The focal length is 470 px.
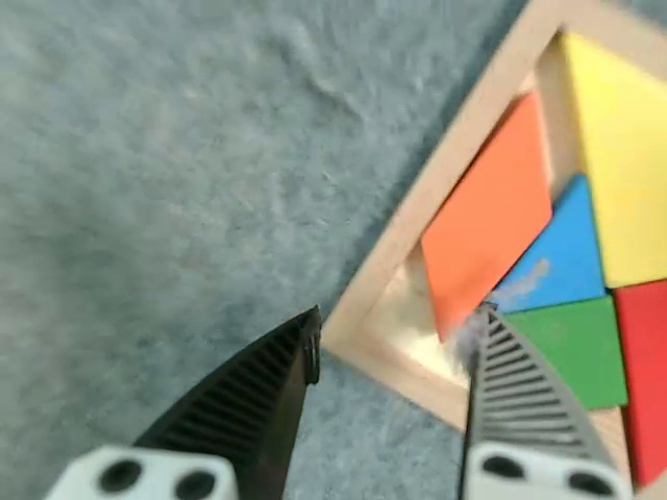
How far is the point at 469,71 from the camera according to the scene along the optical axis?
5.10 inches

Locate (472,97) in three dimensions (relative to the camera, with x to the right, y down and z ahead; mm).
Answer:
(36, -40, 123)

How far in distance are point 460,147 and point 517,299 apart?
1.82 inches

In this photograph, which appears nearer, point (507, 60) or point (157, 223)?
point (507, 60)

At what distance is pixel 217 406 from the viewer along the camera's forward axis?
93 millimetres

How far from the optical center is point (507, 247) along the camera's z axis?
0.131 m

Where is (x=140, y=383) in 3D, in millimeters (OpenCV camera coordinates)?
(-73, 51, 180)

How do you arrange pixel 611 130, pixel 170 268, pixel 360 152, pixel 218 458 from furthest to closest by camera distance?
pixel 170 268, pixel 360 152, pixel 611 130, pixel 218 458

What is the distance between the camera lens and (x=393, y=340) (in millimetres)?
154

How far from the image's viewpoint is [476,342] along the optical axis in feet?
0.360

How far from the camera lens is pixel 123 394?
0.182 metres

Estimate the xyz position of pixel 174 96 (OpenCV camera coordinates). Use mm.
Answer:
(-49, -47, 146)

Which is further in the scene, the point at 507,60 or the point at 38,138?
the point at 38,138

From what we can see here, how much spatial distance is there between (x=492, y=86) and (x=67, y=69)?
0.425 feet

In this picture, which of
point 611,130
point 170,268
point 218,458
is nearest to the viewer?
point 218,458

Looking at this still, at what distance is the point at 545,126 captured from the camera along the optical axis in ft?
0.420

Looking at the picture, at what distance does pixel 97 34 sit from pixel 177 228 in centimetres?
6.4

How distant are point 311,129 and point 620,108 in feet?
0.268

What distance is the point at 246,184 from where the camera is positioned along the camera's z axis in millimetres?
150

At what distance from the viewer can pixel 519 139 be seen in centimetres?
12.3

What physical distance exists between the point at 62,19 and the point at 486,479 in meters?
0.168

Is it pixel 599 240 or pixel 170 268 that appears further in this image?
pixel 170 268
